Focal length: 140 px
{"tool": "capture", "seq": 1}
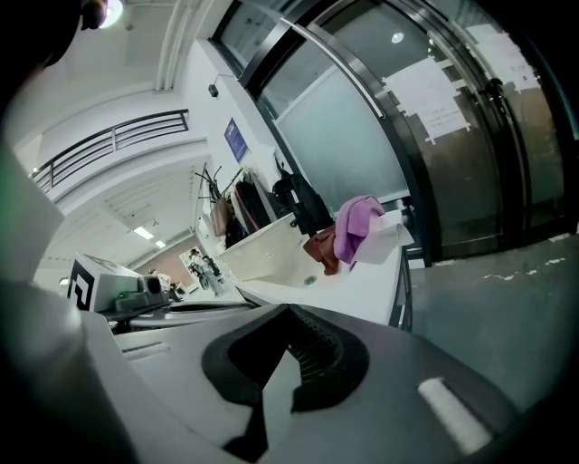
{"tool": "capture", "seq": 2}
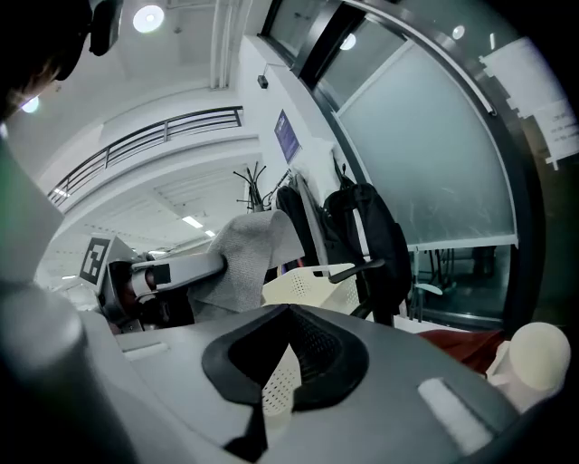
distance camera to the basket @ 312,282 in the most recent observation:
45.0 cm
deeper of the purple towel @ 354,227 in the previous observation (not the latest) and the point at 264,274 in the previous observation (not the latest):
the point at 264,274 in the previous observation (not the latest)
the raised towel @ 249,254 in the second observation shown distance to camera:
15.4 cm
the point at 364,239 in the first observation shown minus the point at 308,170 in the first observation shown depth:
-101.8 cm
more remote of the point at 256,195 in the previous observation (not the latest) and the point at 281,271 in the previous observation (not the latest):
the point at 256,195 in the previous observation (not the latest)
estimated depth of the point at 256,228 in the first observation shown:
117.3 cm
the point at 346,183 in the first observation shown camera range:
118.7 cm
